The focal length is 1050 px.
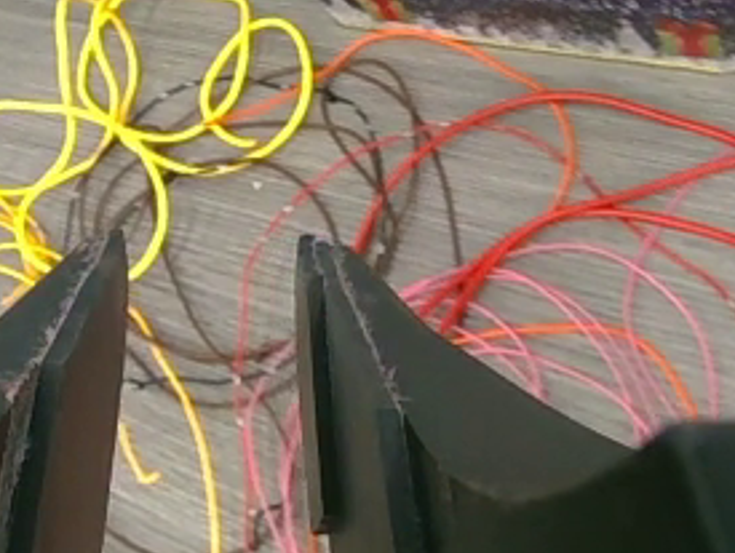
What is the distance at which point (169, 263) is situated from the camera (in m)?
0.417

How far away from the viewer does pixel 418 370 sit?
98 mm

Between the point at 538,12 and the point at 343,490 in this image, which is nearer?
the point at 343,490

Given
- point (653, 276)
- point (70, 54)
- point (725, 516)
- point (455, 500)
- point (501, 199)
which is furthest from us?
point (70, 54)

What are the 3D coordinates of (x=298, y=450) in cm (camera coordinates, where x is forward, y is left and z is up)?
(37.4, 2.5, -6.0)

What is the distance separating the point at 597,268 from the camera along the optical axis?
358 millimetres

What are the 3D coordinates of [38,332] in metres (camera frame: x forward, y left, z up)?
(0.103, 0.033, -0.006)

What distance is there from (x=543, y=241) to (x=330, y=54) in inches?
4.71

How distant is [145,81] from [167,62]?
1.3cm

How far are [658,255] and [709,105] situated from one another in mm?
54

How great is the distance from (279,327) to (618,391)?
121 mm

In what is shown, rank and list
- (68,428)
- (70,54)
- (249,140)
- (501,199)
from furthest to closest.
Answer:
(70,54), (249,140), (501,199), (68,428)

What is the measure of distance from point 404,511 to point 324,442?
54 mm

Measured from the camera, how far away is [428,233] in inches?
15.05

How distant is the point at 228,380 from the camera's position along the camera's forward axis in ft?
1.284

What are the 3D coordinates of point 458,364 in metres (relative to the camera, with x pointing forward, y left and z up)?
(0.101, -0.008, -0.008)

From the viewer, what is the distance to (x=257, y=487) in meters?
0.374

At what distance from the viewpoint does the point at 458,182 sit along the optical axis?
1.259ft

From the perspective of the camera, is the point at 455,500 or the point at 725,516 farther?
the point at 455,500

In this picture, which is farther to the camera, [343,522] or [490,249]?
[490,249]

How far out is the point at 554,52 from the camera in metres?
0.384

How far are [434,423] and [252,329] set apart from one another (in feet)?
1.032

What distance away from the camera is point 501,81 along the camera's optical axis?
389mm
